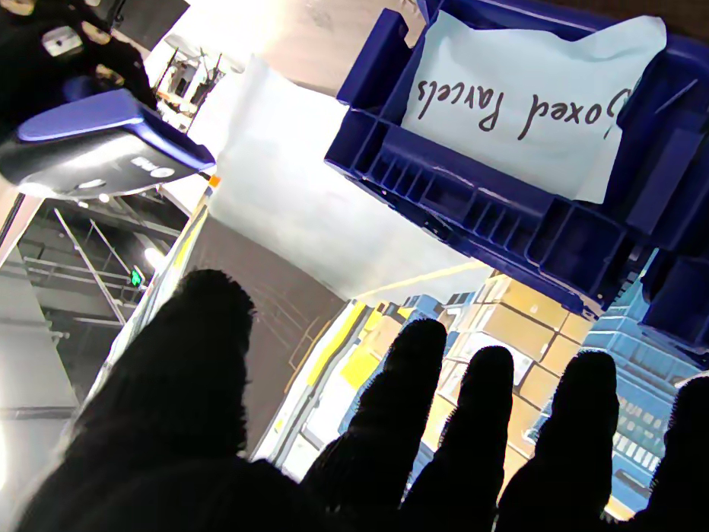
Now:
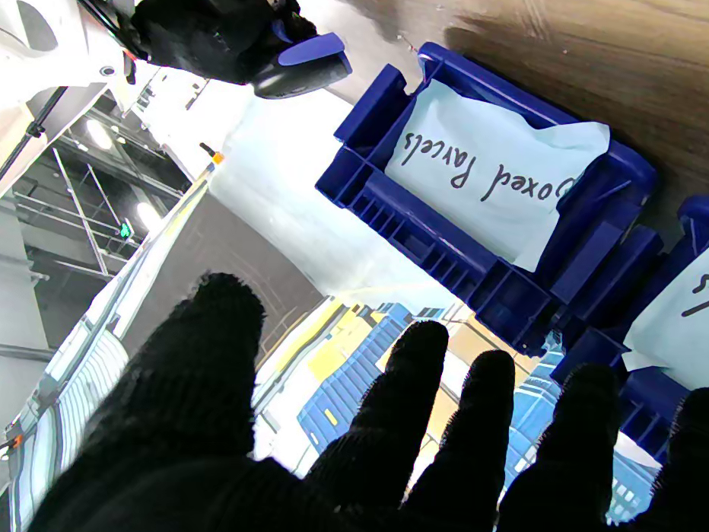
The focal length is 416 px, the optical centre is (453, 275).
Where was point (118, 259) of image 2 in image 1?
[133, 306]
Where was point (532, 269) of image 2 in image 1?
[599, 200]
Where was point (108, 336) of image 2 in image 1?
hidden
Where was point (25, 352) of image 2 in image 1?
[56, 412]
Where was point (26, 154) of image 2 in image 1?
[23, 211]
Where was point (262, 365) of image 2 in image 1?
[292, 381]
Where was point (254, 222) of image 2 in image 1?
[261, 238]
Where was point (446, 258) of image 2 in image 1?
[492, 209]
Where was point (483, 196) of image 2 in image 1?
[520, 134]
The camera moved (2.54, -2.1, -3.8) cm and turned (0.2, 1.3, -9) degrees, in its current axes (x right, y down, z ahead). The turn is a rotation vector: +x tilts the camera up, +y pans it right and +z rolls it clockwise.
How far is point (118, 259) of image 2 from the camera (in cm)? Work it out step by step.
Same point in image 1: (133, 306)
Lens distortion: small
Corrected for the turn = (133, 306) rotated by (-0.2, -1.3, 9) degrees = (117, 256)
Shift in y = 256 - 259 = -3 px, too small to triangulate
Depth by eye ≈ 354.2 cm
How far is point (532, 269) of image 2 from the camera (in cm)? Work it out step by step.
Same point in image 1: (599, 200)
Lens distortion: small
Corrected for the turn = (599, 200) rotated by (-0.2, -1.3, 9) degrees = (598, 225)
Shift in x = 598 - 532 = 66 px
Pixels from centre = 598 - 453 = 145 px
Depth = (focal length × move right - pixels from centre × move ahead) / shift = (416 × 2.54 - 145 × (-3.8)) / 66 = (1056.64 - (-551)) / 66 = 1607.64 / 66 = 24.4 cm
